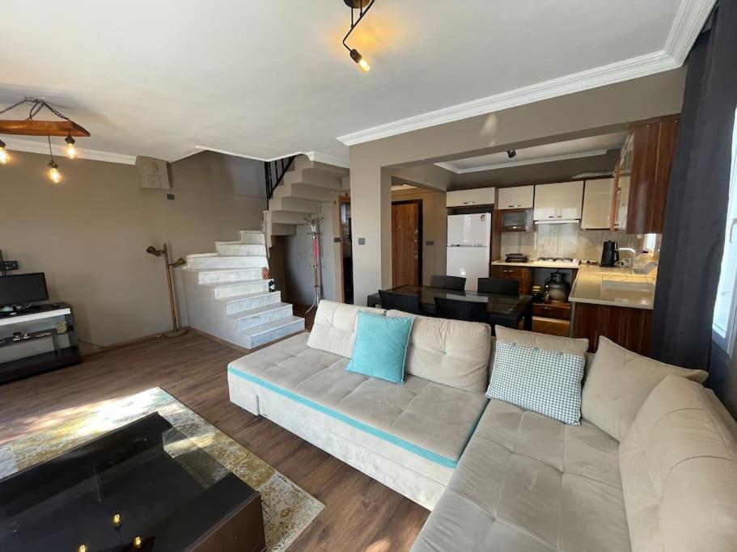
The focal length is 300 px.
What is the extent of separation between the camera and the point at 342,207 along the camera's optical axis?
632cm

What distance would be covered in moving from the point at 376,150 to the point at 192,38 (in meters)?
2.05

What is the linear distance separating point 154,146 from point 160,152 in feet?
0.95

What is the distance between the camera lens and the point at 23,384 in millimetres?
3166

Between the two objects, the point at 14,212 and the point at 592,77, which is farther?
the point at 14,212

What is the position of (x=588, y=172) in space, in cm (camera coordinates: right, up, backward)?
(328, 154, -450)

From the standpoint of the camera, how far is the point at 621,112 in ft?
7.25

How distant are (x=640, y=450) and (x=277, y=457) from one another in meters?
1.95

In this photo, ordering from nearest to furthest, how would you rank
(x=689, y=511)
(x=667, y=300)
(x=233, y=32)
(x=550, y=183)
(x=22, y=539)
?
1. (x=689, y=511)
2. (x=22, y=539)
3. (x=233, y=32)
4. (x=667, y=300)
5. (x=550, y=183)

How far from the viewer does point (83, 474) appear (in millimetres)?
1576

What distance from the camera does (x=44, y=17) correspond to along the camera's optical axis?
152cm

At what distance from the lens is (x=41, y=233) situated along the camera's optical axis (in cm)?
360

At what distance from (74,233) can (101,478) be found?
3640mm

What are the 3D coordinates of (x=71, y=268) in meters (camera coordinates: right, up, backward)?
(-3.77, 0.09, -3.83)

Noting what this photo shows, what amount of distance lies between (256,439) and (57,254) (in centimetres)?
367

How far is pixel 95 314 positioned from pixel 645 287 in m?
6.34

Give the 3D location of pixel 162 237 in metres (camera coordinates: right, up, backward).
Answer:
(-3.13, 0.59, -4.59)

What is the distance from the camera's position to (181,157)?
4.26m

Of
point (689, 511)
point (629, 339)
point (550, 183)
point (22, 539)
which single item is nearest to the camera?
point (689, 511)

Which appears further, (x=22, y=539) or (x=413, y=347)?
(x=413, y=347)

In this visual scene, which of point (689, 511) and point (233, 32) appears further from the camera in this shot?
point (233, 32)

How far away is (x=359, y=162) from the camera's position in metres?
3.61

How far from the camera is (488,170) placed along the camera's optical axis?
542 centimetres
